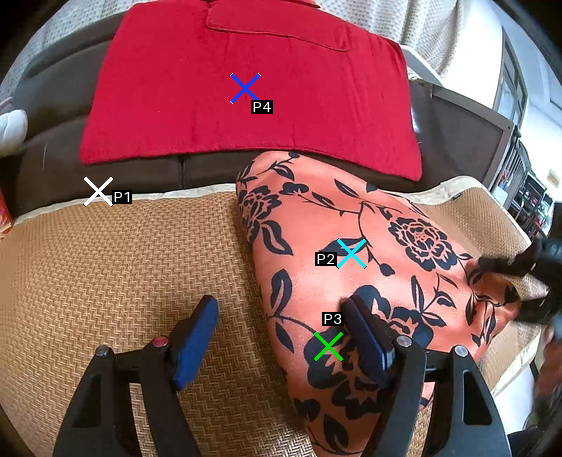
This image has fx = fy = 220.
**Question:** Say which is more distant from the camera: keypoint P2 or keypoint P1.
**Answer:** Keypoint P1

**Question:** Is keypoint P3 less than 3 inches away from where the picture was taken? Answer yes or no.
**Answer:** No

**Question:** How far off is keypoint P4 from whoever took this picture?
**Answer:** 13.4 inches

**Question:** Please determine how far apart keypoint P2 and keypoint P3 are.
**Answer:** 2.3 inches

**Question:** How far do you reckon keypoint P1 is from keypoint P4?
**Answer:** 13.7 inches

